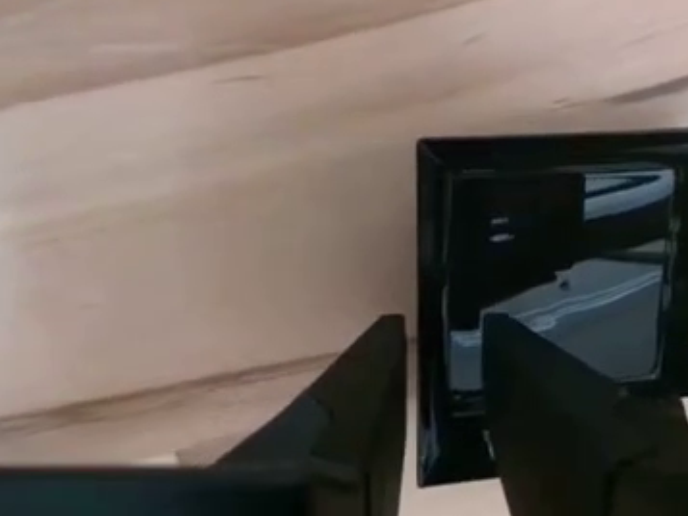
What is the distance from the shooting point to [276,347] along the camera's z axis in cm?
11.6

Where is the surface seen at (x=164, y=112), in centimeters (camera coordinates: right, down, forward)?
(-2.8, -2.3, 10.0)

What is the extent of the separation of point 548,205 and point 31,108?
8.1 cm

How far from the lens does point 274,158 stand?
0.105 meters

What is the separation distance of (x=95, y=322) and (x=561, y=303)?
7.9 cm

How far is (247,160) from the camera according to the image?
10.4 cm

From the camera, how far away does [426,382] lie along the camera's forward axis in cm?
10.3

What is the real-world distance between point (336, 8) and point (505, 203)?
4.0 centimetres

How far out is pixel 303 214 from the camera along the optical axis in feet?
0.355

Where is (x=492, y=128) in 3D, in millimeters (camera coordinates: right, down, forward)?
(26, -23, 106)

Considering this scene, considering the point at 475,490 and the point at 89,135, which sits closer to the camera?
the point at 89,135

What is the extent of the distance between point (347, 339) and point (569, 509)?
0.056m

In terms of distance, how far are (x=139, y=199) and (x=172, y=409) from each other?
0.040 meters

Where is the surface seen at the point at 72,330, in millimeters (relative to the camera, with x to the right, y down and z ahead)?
(-47, 12, 111)

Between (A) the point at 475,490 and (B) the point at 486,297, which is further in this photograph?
(A) the point at 475,490

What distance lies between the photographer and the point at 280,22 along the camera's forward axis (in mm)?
97

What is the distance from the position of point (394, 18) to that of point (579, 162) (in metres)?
0.037

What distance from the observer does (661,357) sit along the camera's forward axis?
0.342 ft

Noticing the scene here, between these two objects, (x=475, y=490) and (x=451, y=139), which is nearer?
(x=451, y=139)

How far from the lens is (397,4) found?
0.098 meters

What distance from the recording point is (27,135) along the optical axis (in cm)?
10.0
